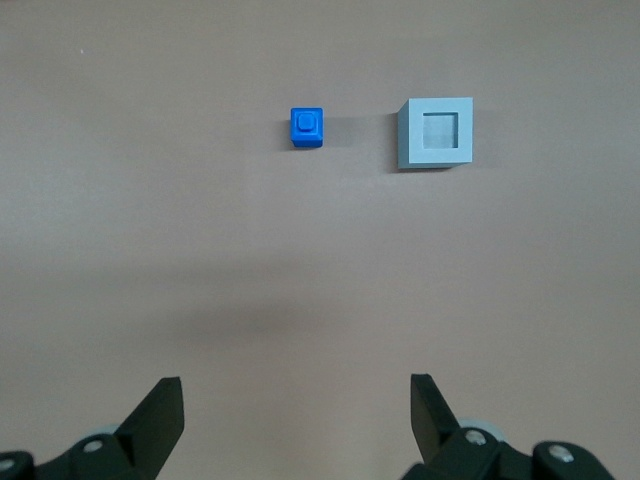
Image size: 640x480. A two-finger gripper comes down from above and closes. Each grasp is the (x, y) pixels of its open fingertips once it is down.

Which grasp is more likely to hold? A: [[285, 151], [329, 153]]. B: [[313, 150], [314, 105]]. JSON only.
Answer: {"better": "B", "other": "slips"}

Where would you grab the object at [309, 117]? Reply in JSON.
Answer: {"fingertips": [[285, 127], [329, 127]]}

